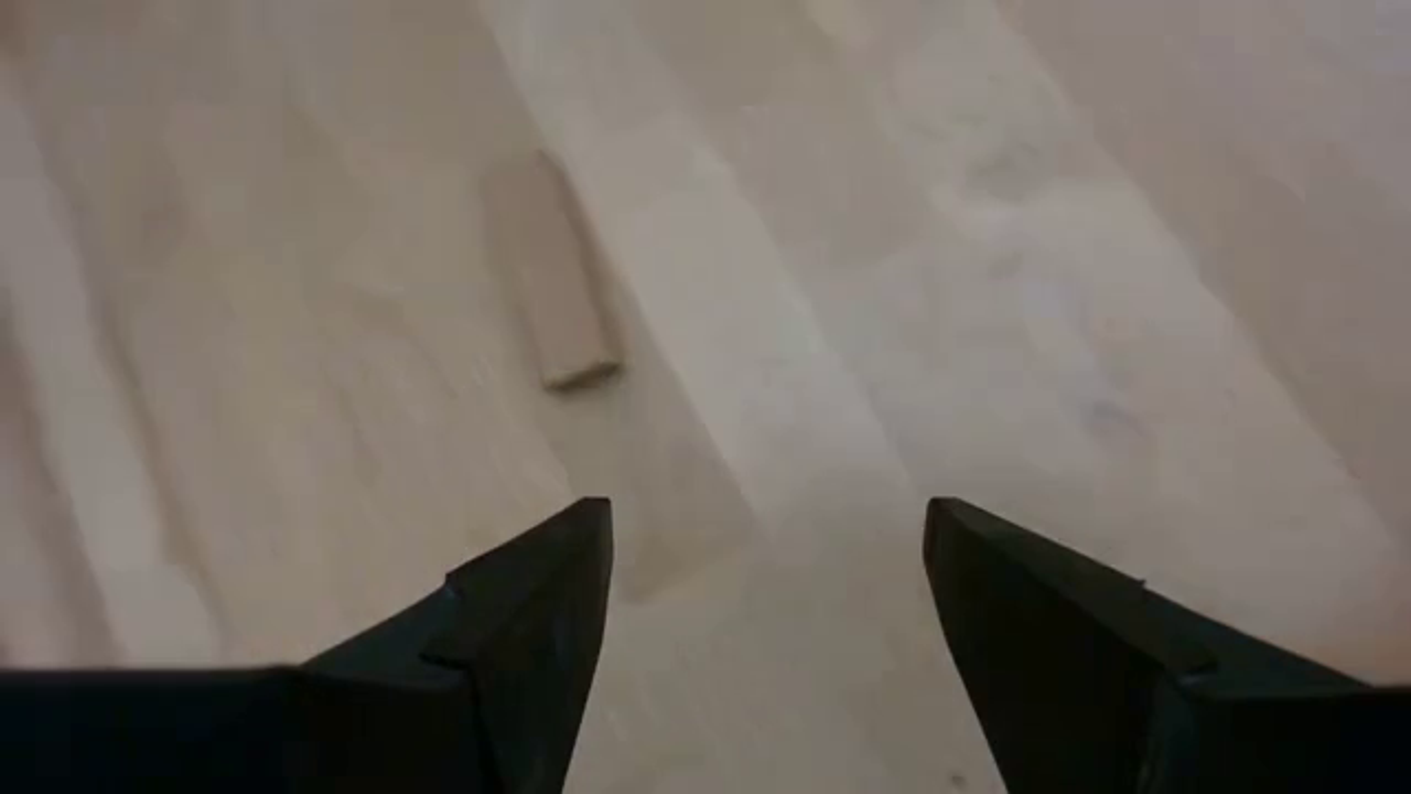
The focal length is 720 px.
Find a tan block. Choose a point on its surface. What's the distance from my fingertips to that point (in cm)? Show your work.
Where the fingertips would meet: at (779, 523), depth ≈ 10.9 cm
Tan block: at (552, 276), depth ≈ 23.3 cm
Ahead = object depth − fingertip depth = 23.3 − 10.9 = 12.4 cm
Right of the fingertips ≈ -6.2 cm
Down from the fingertips ≈ -5.9 cm
Distance = √(ahead² + right² + down²) = √(12.4² + (-6.2)² + (-5.9)²) = 15.1 cm
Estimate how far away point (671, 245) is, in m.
0.227
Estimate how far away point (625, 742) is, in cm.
21.2
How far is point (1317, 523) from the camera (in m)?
0.177
